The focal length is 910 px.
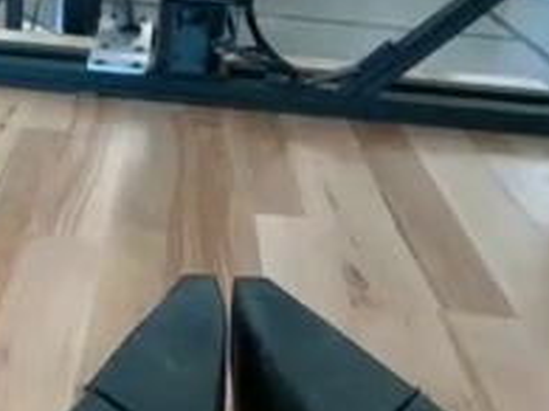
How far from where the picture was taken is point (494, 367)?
46.0 centimetres

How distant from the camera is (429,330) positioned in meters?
0.485

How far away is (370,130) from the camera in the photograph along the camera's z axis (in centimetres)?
76.9

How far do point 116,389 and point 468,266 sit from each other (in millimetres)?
499

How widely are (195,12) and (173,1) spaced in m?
0.021

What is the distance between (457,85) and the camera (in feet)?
2.824

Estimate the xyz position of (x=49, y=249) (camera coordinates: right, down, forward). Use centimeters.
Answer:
(-12.8, 2.5, 50.7)

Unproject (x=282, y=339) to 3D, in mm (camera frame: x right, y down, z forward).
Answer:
(1, 13, 88)

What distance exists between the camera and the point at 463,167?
0.717 meters

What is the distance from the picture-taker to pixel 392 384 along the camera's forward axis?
0.081 m

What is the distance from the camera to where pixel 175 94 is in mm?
768

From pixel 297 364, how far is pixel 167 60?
2.287 ft

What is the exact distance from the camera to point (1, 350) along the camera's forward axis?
412 millimetres

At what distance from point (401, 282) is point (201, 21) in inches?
12.60

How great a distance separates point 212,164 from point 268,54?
173 mm

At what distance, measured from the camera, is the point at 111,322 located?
0.446 metres

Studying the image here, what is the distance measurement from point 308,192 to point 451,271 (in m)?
0.122

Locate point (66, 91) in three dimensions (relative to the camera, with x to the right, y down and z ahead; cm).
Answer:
(-17.8, -9.7, 76.2)
